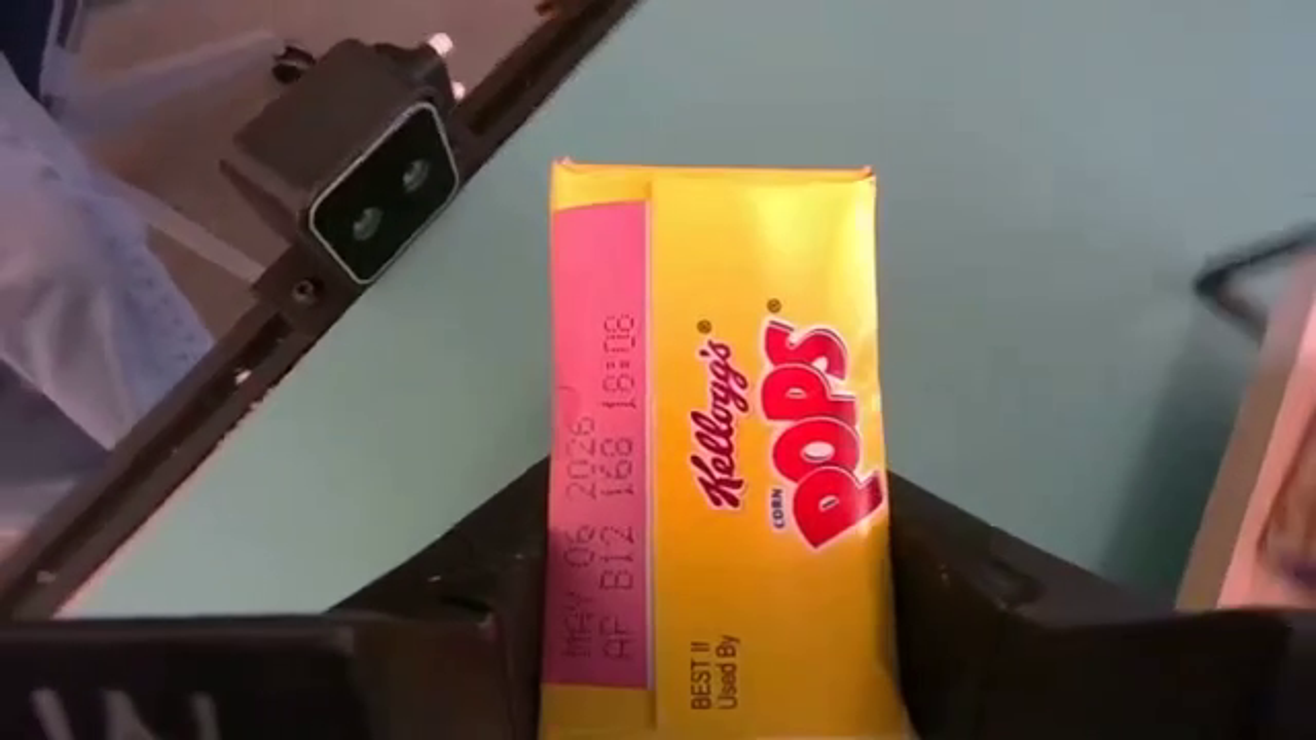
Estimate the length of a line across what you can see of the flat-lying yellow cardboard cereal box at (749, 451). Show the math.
Physical size ≈ 3.9 cm
Edge pixels: (554, 451), (883, 451)
Apparent size = 883 − 554 = 329 px
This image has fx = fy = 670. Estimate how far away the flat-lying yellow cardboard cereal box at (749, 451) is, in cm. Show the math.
Depth = focal length × physical size ÷ apparent size = 670 × 3.9 ÷ 329 = 7.9 cm
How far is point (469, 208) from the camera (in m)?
0.189
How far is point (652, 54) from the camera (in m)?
0.210
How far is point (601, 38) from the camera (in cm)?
21.2
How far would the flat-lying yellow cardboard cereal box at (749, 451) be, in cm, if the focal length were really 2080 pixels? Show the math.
Depth = focal length × physical size ÷ apparent size = 2080 × 3.9 ÷ 329 = 24.7 cm
